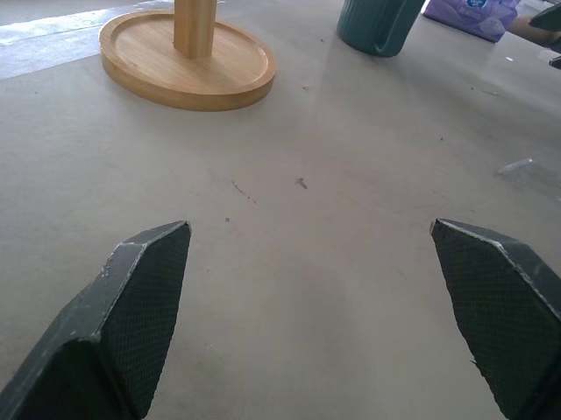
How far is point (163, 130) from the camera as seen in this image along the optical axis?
0.19m

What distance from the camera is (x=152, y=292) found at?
0.241 ft

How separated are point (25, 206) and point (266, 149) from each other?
12.0 cm

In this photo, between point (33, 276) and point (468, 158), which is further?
point (468, 158)

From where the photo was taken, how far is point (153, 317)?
0.07m

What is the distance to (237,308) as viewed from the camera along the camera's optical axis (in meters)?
0.13

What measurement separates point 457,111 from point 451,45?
8.00 inches

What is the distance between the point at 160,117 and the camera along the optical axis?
0.20 metres

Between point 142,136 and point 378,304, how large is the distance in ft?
0.48

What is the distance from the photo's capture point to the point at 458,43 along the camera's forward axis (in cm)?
46.1

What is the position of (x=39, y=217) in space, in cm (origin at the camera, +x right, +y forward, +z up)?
(-9.7, 13.7, -0.3)

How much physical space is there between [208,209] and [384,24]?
27.2cm

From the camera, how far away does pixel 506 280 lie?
70mm

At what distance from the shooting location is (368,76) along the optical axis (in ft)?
1.04

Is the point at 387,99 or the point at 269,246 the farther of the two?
the point at 387,99

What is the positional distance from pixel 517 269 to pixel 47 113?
21.1cm

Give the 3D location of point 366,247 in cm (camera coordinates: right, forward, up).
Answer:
(4.1, 16.8, -1.8)

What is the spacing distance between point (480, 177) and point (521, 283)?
0.20 m

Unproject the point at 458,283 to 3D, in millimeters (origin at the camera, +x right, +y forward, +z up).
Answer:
(44, 87, -18)

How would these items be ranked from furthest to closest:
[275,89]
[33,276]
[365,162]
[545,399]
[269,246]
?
[275,89] > [365,162] > [269,246] > [33,276] > [545,399]

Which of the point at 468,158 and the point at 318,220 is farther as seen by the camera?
the point at 468,158

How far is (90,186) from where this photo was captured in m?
0.15

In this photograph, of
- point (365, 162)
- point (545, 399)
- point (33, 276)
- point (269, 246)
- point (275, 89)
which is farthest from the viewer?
point (275, 89)
